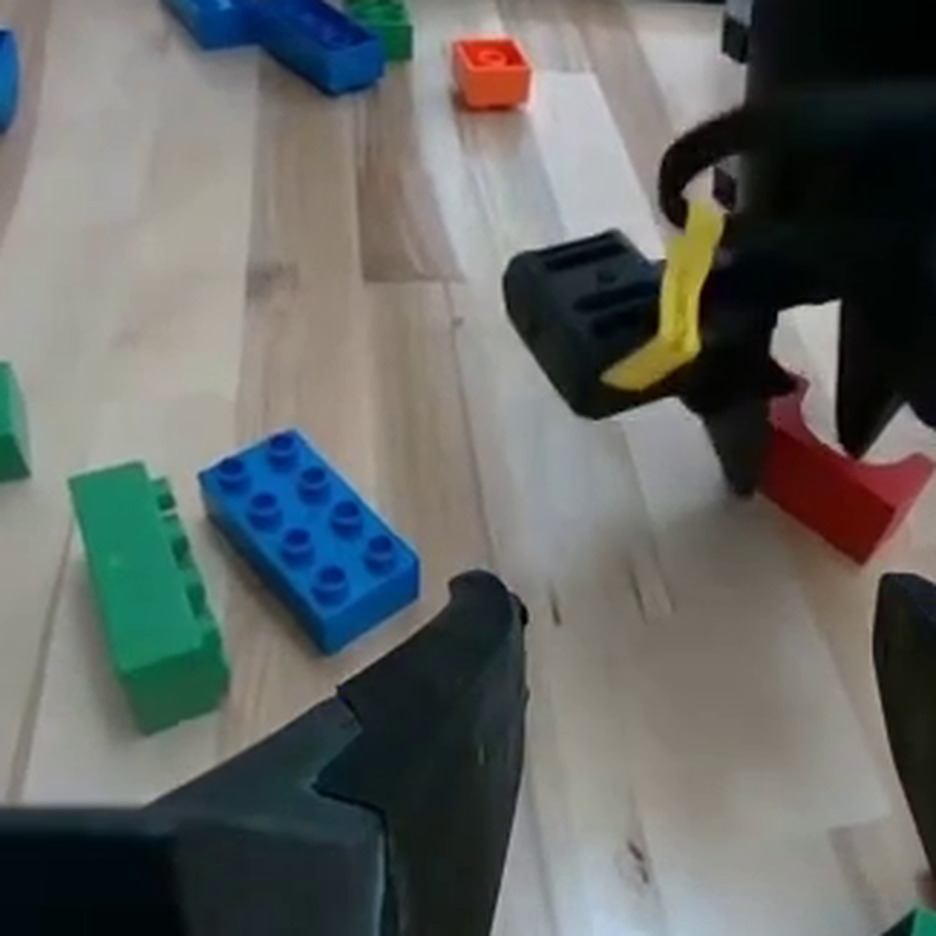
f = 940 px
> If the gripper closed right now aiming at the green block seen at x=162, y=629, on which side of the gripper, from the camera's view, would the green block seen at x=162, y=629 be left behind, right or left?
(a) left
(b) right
a
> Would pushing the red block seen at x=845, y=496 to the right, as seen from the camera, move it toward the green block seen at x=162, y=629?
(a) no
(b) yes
a
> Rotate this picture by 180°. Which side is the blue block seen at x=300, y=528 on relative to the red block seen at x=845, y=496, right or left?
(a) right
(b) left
a
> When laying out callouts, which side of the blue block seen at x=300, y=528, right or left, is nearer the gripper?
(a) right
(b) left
a
